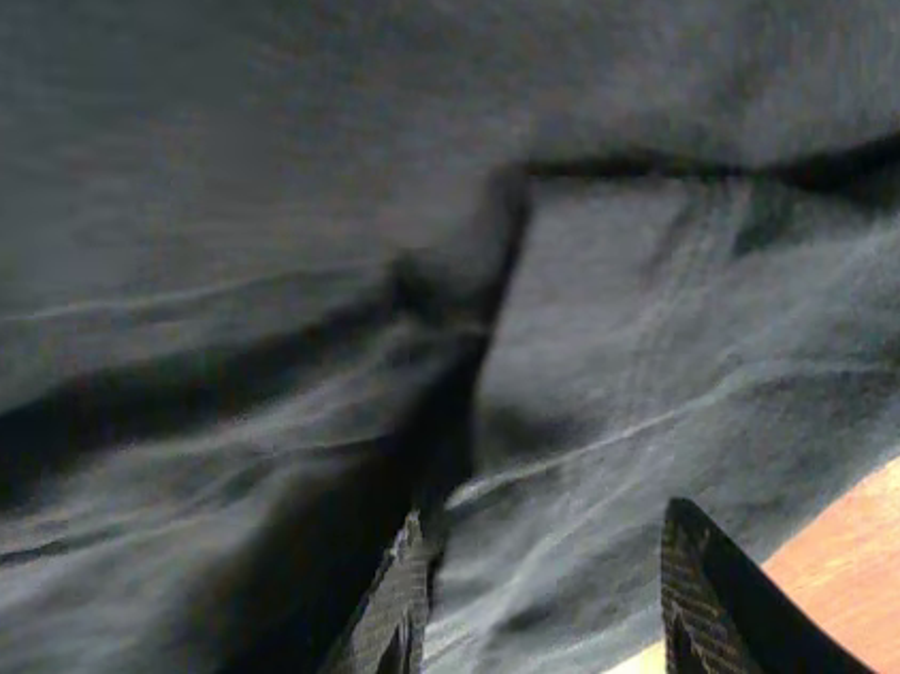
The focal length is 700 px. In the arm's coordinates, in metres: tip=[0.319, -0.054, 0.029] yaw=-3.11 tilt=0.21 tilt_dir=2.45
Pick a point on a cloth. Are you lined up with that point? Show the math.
Cloth: at (717, 227)
Going straight down, the gripper lands at: (533, 487)
Offset right in the picture: about 0.023 m
Offset up in the picture: about 0.040 m
Picture right, in the arm's axes = (cos(yaw), sin(yaw)) = (cos(-3.11), sin(-3.11)) = (-1.000, -0.032)
Picture up, in the arm's axes = (-sin(yaw), cos(yaw)) = (0.032, -1.000)
Move = offset right * picture right + offset up * picture up = 0.023 * (-1.000, -0.032) + 0.040 * (0.032, -1.000) = (-0.022, -0.041) m
Goal = tip + move = (0.319, -0.054) + (-0.022, -0.041) = (0.297, -0.095) m
Length of the move = sqrt((-0.022)^2 + (-0.041)^2) = 0.047 m
Lined up (within 0.02 m)? 0.047 >= 0.02, so no
